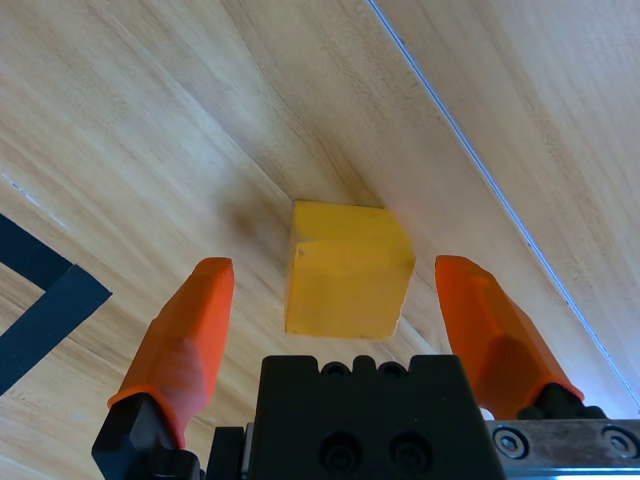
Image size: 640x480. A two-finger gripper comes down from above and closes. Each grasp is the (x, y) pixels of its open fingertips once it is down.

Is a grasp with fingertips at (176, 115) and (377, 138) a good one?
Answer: No

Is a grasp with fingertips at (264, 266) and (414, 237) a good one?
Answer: Yes

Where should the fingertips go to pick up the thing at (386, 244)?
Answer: [[250, 252], [419, 255]]

